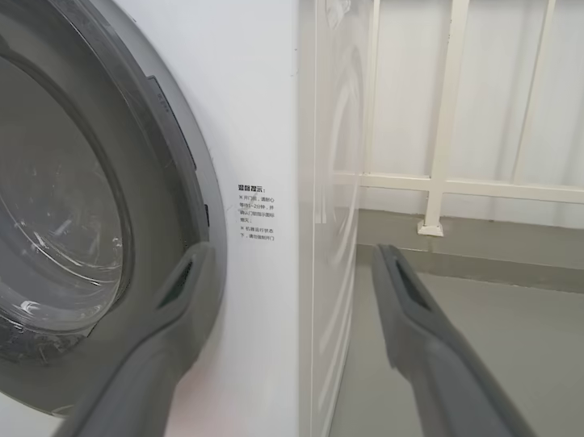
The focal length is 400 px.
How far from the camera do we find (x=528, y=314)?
39.60 inches

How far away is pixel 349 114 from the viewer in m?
0.510

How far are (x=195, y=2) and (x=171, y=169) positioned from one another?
11.9 centimetres

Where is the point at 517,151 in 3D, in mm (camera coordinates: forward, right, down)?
(1160, 650, -192)

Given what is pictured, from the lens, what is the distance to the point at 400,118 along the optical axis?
1292 mm

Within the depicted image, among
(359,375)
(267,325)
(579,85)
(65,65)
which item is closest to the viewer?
(65,65)

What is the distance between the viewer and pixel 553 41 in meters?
1.110

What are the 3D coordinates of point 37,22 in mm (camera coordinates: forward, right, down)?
(267, -176, -136)

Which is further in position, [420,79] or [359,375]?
[420,79]

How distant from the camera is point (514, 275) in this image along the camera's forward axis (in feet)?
3.678

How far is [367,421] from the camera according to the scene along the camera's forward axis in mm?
713

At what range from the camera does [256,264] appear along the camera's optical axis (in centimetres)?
34.4

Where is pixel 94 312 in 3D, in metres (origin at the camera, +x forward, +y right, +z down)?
(0.440, -0.225, 0.107)

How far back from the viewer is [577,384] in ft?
2.597

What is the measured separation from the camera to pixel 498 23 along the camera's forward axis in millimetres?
1138

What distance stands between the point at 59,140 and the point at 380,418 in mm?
676

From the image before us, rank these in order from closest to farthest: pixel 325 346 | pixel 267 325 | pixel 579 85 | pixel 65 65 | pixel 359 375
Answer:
pixel 65 65, pixel 267 325, pixel 325 346, pixel 359 375, pixel 579 85

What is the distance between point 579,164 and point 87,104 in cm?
135.6

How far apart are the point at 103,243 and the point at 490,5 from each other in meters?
1.213

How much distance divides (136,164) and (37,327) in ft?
1.012

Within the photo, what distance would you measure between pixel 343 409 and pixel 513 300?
61.2 cm

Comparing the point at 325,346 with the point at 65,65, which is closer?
the point at 65,65

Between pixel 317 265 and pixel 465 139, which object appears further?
pixel 465 139
